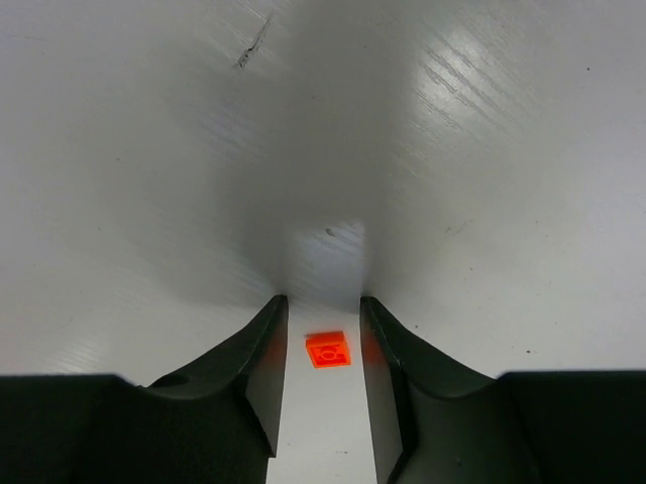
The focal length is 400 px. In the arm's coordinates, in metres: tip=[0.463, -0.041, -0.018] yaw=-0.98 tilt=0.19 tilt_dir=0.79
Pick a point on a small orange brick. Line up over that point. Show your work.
Small orange brick: at (328, 350)
Going straight down, the gripper lands at: (322, 304)
Offset right in the picture ≈ 0.002 m
Offset up in the picture ≈ -0.023 m
Picture right, in the arm's axes = (cos(yaw), sin(yaw)) = (cos(-0.98), sin(-0.98)) = (0.557, -0.830)
Picture up, in the arm's axes = (-sin(yaw), cos(yaw)) = (0.830, 0.557)
Move = offset right × picture right + offset up × picture up = 0.002 × (0.557, -0.830) + (-0.023) × (0.830, 0.557) = (-0.018, -0.014) m
Goal = tip + move = (0.463, -0.041) + (-0.018, -0.014) = (0.445, -0.055) m
Length of the move = √((-0.018)² + (-0.014)²) = 0.023 m
Lined up before the move (within 0.02 m)? 0.023 ≥ 0.02, so no
